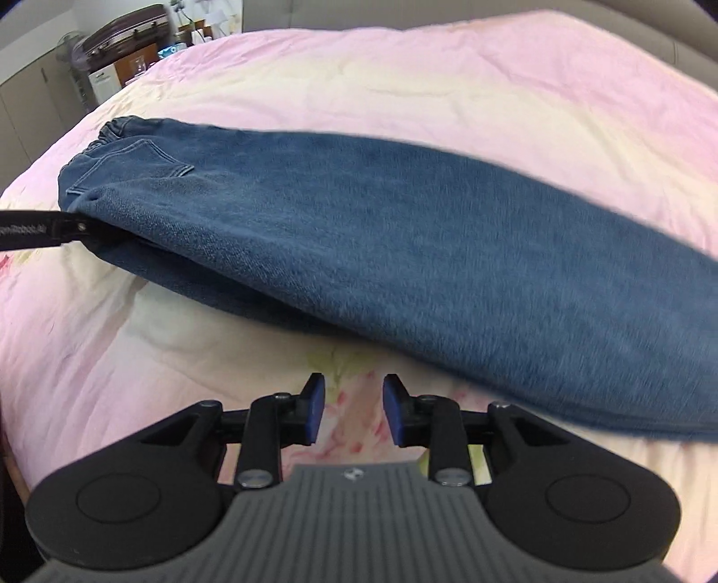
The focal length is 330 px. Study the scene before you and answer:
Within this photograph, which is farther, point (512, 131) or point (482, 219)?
point (512, 131)

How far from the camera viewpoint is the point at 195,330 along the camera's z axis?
21.3 centimetres

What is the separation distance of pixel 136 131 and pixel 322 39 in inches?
21.80

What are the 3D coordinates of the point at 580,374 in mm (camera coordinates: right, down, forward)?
(127, 41, 154)

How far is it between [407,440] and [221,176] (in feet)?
0.993

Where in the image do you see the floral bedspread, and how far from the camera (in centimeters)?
(180,350), 20.6 centimeters

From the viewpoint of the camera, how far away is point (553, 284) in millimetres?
200

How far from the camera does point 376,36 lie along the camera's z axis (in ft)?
2.019

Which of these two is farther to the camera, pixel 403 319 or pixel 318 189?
pixel 318 189

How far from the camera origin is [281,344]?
0.675 feet

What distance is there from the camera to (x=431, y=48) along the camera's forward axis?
1.805 ft

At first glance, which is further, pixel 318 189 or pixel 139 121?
pixel 139 121

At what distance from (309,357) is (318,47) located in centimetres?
74.1

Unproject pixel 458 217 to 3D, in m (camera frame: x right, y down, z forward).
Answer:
(0.082, -0.067, 0.248)

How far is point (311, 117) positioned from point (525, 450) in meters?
0.427

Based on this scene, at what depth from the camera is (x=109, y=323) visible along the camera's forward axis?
21.2 centimetres

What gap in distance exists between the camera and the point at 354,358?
19.8 centimetres

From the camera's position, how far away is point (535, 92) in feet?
1.385
